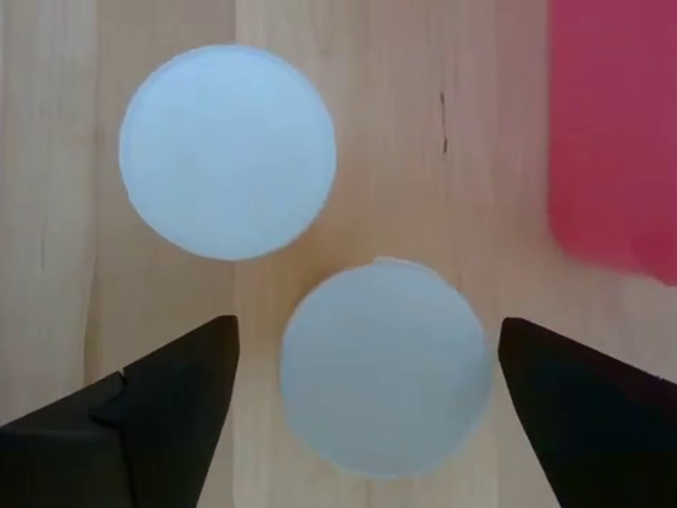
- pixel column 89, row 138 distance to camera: 15.4 centimeters
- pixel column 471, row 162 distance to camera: 16.7 centimeters
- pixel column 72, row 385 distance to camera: 15.1 centimeters
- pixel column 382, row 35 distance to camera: 16.5 centimeters
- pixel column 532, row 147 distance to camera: 17.0 centimeters
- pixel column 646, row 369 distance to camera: 17.1 centimeters
